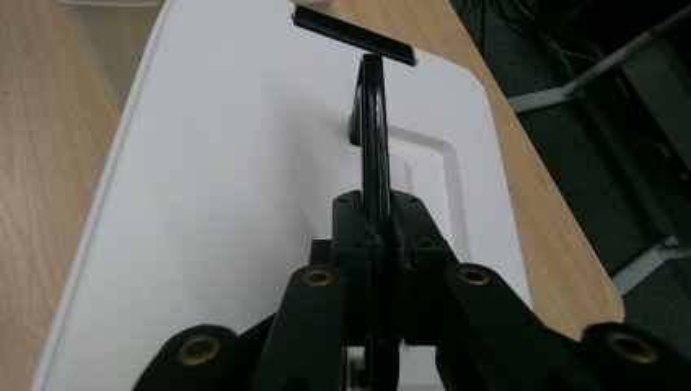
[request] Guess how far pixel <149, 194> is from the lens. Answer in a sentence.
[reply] Pixel <149, 194> lies at roughly 14.5cm from the camera.
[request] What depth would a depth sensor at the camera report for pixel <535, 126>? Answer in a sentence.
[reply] Pixel <535, 126> has a depth from the camera of 138.8cm.
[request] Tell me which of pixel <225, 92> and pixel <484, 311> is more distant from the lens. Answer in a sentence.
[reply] Checking pixel <225, 92> against pixel <484, 311>, the farther from the camera turns out to be pixel <225, 92>.
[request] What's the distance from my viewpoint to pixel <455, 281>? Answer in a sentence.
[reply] The distance from the camera to pixel <455, 281> is 6.9cm.
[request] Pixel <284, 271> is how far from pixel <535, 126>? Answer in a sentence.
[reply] The estimated distance from pixel <284, 271> to pixel <535, 126> is 148.2cm.
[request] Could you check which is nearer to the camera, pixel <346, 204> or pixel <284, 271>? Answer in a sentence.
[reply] Of pixel <284, 271> and pixel <346, 204>, the one nearer the lens is pixel <346, 204>.
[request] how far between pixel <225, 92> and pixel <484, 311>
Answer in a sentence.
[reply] The straight-line distance between pixel <225, 92> and pixel <484, 311> is 16.9cm.
